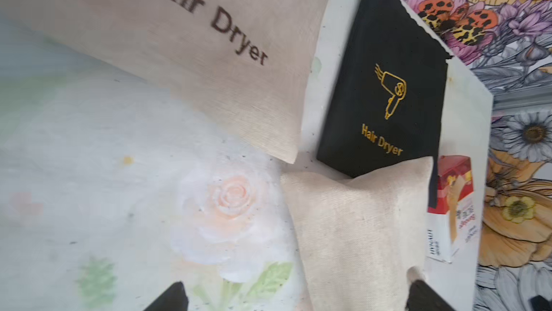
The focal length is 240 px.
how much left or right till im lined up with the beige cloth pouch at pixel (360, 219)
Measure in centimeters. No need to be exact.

right by 5

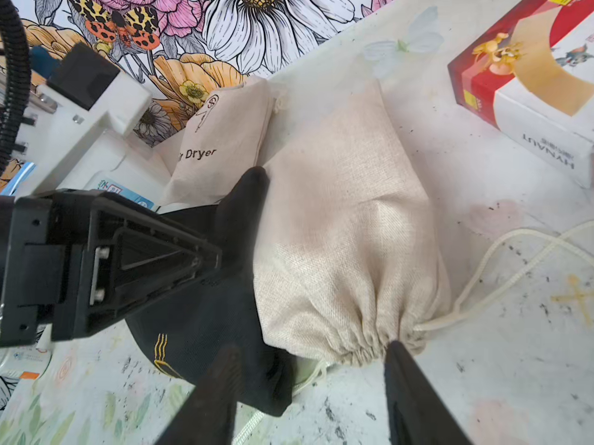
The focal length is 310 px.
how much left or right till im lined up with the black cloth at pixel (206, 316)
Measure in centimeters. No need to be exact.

left by 8

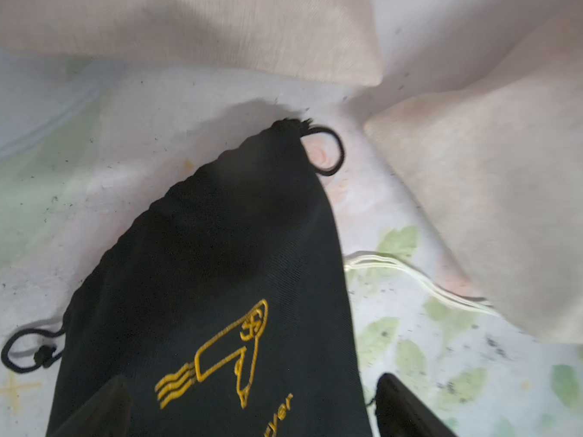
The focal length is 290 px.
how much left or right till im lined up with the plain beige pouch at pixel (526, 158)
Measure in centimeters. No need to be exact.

right by 15

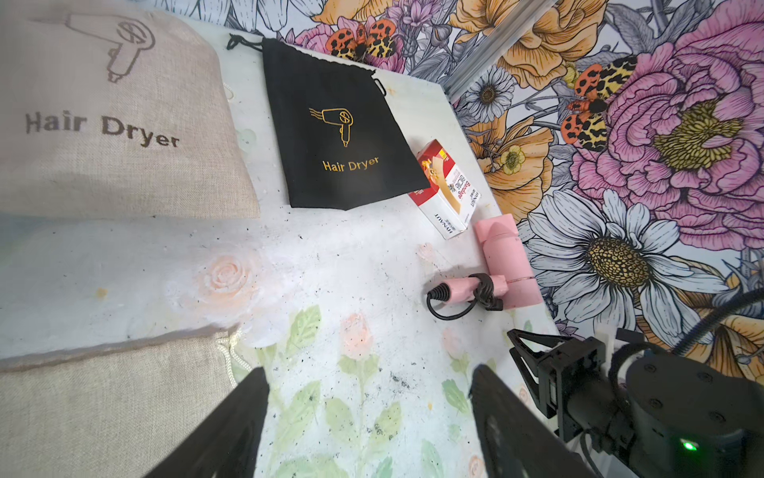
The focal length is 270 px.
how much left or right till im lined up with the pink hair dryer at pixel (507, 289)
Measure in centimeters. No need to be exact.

right by 22

